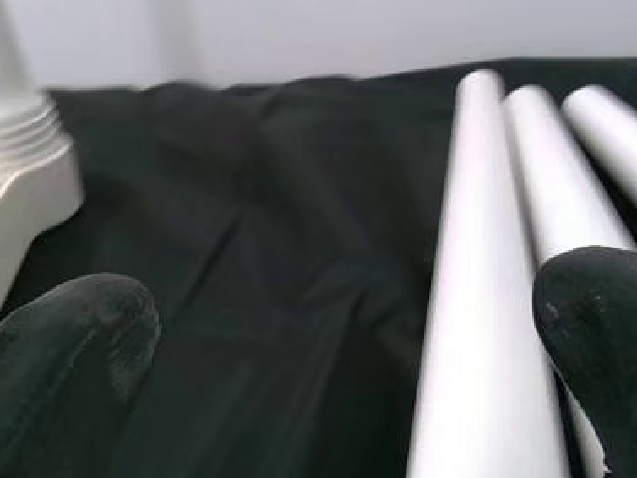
[request] Tell me how far into the scene the point at (5,125) sits, measured from the camera. Give it in centimetres.
[reply] 32.2 centimetres
[request] The point at (585,350) or the point at (217,186): which one is farther away from the camera?
[reply] the point at (217,186)
[request] Compare the depth of the point at (75,331) and the point at (555,293). Which is farther?
[reply] the point at (555,293)
[request] Less than 3.8 centimetres from the camera: is that where the point at (70,431) is?
[reply] no
[request] I'd like the distance from the camera to the point at (83,477). Give it in centimetres.
[reply] 7.3 centimetres
[request] dist the point at (70,431) to the point at (5,125)? Give it in centimetres.
[reply] 29.2 centimetres
